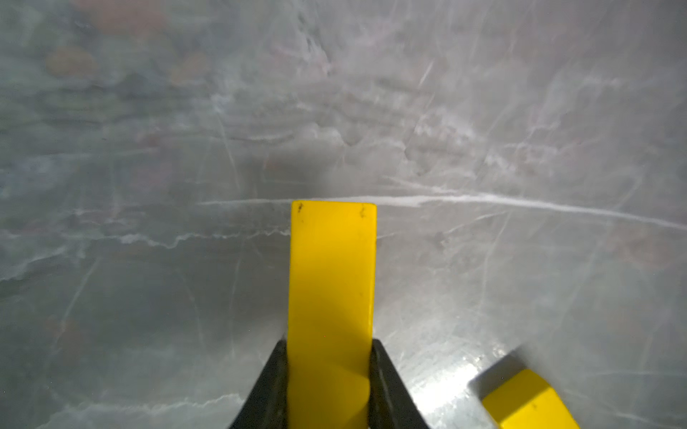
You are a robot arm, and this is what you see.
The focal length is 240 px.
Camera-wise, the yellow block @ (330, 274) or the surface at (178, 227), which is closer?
The closer one is the yellow block @ (330, 274).

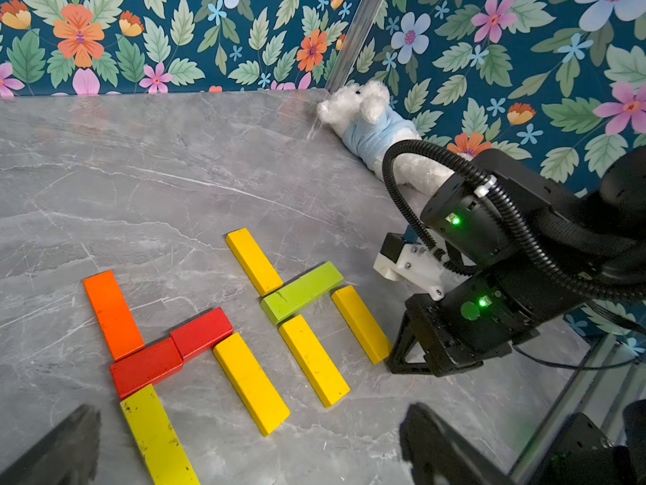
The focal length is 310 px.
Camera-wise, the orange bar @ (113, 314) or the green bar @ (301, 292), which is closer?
The closer one is the orange bar.

